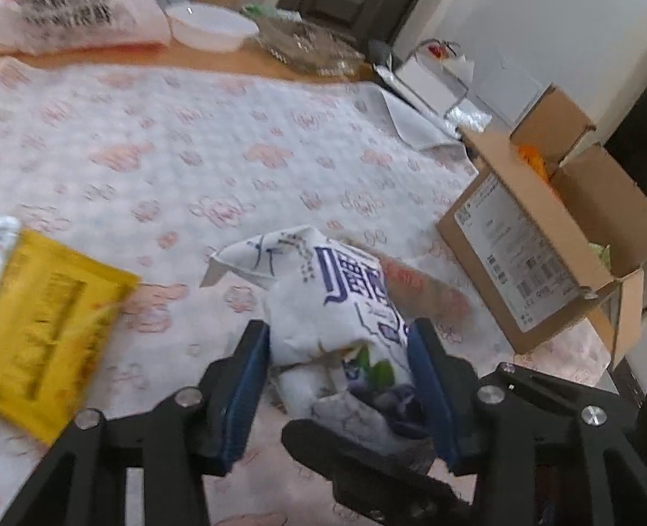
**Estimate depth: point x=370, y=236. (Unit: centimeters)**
30.0cm

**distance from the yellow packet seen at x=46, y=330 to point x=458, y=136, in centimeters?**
51.1cm

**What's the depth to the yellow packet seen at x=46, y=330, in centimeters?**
12.9cm

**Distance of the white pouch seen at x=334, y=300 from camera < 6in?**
yes

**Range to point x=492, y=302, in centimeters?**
29.8cm

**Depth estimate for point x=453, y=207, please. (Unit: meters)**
0.331m

